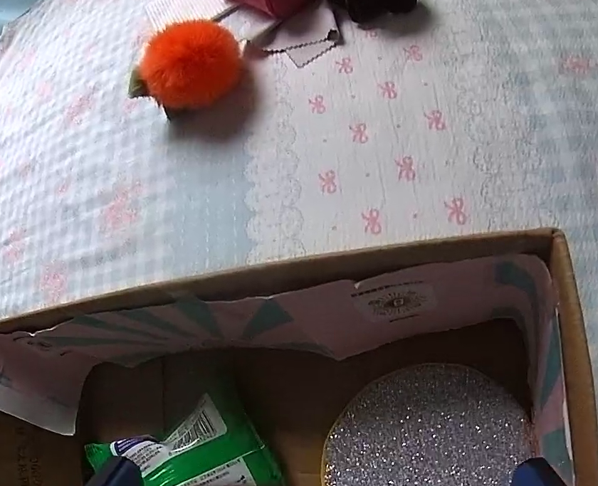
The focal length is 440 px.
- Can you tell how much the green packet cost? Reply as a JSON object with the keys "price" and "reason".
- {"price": null, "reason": "I can't tell what the packet cost from this photo."}
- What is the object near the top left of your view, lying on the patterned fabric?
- It is a fluffy orange pompom.
- The green wipes pack located at 187,456 — depth? A rough figure will do.
- around 200 mm
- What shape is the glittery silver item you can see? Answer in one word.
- Round
